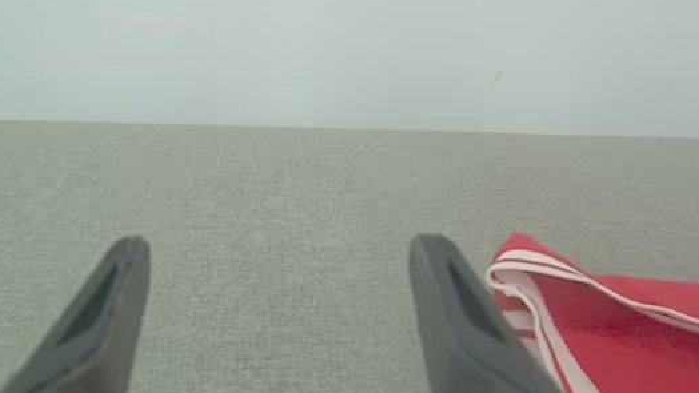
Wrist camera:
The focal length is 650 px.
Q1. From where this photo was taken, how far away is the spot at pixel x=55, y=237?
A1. 31.5 centimeters.

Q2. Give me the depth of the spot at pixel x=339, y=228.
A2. It's 34.4 centimeters away.

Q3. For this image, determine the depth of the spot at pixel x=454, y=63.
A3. The camera is 67.7 centimeters from the spot at pixel x=454, y=63.

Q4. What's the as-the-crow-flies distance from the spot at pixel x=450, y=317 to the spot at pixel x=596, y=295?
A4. Somewhere around 18.9 centimeters.

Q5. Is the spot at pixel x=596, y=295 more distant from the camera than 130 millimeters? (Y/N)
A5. Y

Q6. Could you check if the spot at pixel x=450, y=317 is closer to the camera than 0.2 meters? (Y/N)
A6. Y

